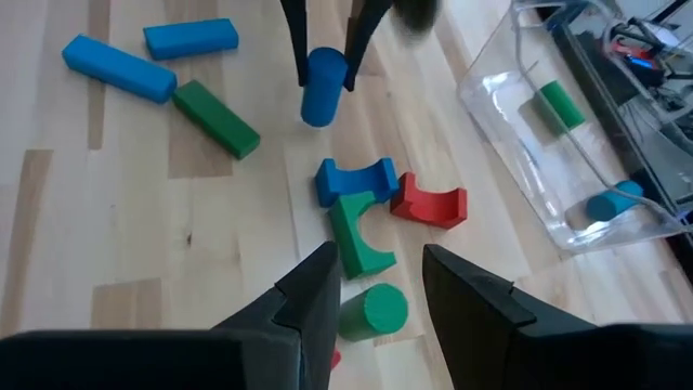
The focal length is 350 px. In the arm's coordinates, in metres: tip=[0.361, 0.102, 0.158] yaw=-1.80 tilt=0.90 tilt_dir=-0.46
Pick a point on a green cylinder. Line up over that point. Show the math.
Green cylinder: at (373, 309)
Where the gripper would land: (304, 330)
Gap right in the image ≈ 0.031 m
Gap up in the image ≈ 0.005 m
Image right, in the arm's axes = (cos(yaw), sin(yaw)) = (cos(-1.80), sin(-1.80)) = (-0.227, -0.974)
Image up, in the arm's axes = (-sin(yaw), cos(yaw)) = (0.974, -0.227)
Move = gap right × image right + gap up × image up = 0.031 × (-0.227, -0.974) + 0.005 × (0.974, -0.227) = (-0.002, -0.031) m
New position = tip + move = (0.361, 0.102) + (-0.002, -0.031) = (0.359, 0.071) m
Distance to move = √((-0.002)² + (-0.031)²) = 0.031 m
Lined up before the move (within 0.02 m)? 0.031 ≥ 0.02, so no
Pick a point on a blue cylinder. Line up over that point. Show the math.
Blue cylinder: at (323, 88)
Where the gripper would land: (304, 330)
Gap right in the image ≈ -0.011 m (measured parallel to the ground, though from here the point appears right of the landing spot)
Gap up in the image ≈ 0.164 m
Image right, in the arm's axes = (cos(yaw), sin(yaw)) = (cos(-1.80), sin(-1.80)) = (-0.227, -0.974)
Image up, in the arm's axes = (-sin(yaw), cos(yaw)) = (0.974, -0.227)
Move = gap right × image right + gap up × image up = -0.011 × (-0.227, -0.974) + 0.164 × (0.974, -0.227) = (0.162, -0.027) m
New position = tip + move = (0.361, 0.102) + (0.162, -0.027) = (0.523, 0.075) m
Distance to move = √(0.162² + (-0.027)²) = 0.164 m
Lined up before the move (within 0.02 m)? 0.164 ≥ 0.02, so no
